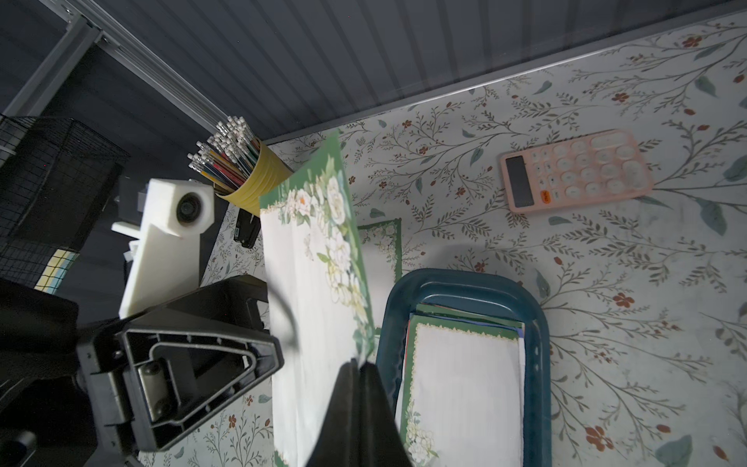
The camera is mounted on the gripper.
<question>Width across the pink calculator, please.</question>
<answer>88 mm</answer>
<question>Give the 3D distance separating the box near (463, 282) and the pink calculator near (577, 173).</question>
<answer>192 mm</answer>
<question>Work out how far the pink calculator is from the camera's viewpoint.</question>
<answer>323 mm</answer>
